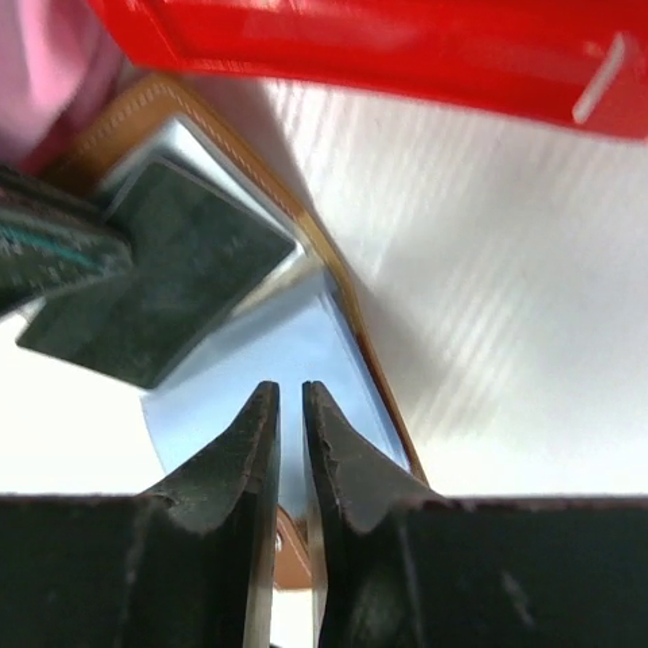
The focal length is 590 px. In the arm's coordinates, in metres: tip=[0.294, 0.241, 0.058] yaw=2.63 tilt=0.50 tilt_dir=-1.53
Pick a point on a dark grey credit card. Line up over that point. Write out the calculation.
Dark grey credit card: at (120, 327)
Spot straight below the gripper: (324, 328)
Offset right in the picture ≈ -0.066 m
Offset up in the picture ≈ -0.005 m
Picture right, in the arm's axes = (cos(yaw), sin(yaw)) = (cos(2.63), sin(2.63)) = (-0.872, 0.490)
Picture up, in the arm's axes = (-sin(yaw), cos(yaw)) = (-0.490, -0.872)
Move = offset right * picture right + offset up * picture up = -0.066 * (-0.872, 0.490) + (-0.005) * (-0.490, -0.872) = (0.060, -0.028) m
Goal = tip + move = (0.294, 0.241) + (0.060, -0.028) = (0.354, 0.213) m
Length of the move = sqrt(0.060^2 + (-0.028)^2) = 0.066 m
Lined up before moving (within 0.02 m)? 0.066 >= 0.02, so no
